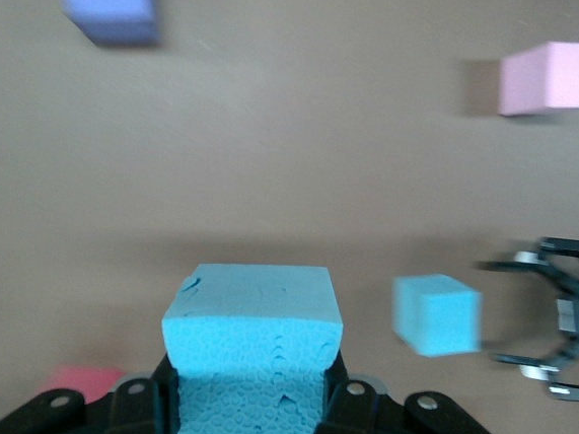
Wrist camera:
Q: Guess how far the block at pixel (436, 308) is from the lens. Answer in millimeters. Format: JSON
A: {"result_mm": 367}
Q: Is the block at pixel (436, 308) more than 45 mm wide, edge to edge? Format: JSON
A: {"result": true}
